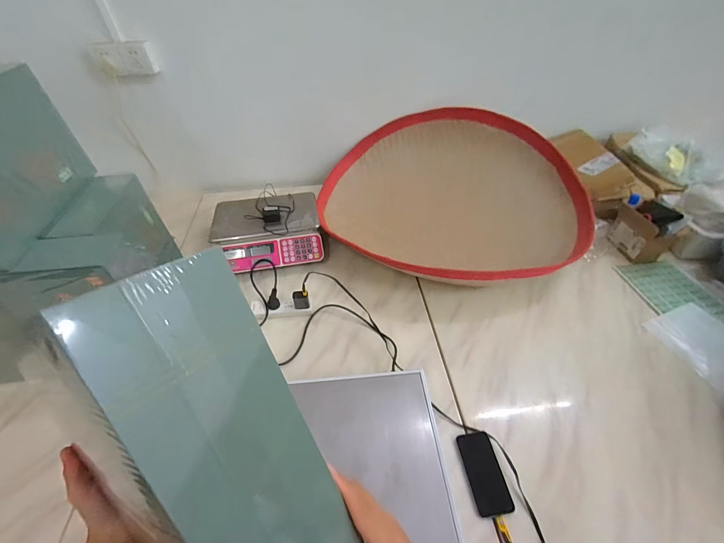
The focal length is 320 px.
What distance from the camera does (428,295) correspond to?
0.98 metres

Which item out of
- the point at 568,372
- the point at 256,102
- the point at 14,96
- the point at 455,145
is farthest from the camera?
the point at 256,102

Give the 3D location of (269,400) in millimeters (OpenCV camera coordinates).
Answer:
(-63, 88, 220)

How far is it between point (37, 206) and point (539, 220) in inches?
51.59

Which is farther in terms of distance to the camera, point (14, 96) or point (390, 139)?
point (390, 139)

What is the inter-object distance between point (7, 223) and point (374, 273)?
0.82 meters

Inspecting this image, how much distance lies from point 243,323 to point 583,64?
6.162 ft

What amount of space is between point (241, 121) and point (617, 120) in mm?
1588

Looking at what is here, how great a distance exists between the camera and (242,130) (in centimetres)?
147.8

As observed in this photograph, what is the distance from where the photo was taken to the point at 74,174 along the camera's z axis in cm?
72.9

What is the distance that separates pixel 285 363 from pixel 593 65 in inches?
68.60

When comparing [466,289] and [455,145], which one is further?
[455,145]

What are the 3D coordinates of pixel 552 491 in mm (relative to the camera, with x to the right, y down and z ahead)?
(363, 420, 617)

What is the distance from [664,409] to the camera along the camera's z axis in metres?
0.72

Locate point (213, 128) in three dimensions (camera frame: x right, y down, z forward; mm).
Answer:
(-647, -622, 1412)

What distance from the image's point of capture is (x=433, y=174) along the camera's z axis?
131.1 centimetres

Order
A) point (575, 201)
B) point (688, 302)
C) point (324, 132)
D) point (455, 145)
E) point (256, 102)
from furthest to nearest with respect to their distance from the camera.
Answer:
point (324, 132), point (256, 102), point (455, 145), point (575, 201), point (688, 302)

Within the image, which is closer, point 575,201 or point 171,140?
point 575,201

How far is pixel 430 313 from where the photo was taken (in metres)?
0.93

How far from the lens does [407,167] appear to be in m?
1.33

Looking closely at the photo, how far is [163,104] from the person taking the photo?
1264mm

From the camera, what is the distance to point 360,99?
164.1 centimetres

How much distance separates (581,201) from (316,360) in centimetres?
98.3
